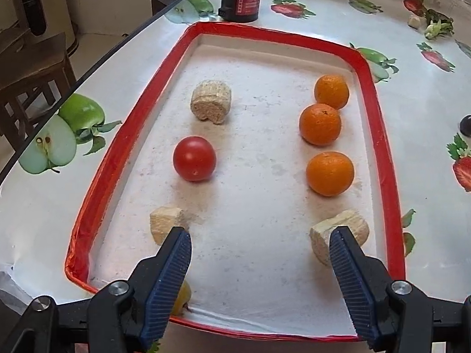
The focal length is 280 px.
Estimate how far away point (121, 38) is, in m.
1.671
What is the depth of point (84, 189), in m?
0.188
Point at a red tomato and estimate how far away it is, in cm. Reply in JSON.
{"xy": [195, 161], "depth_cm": 19.0}
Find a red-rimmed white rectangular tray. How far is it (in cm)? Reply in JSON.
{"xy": [256, 279], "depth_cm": 16.9}
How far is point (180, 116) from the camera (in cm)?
24.6
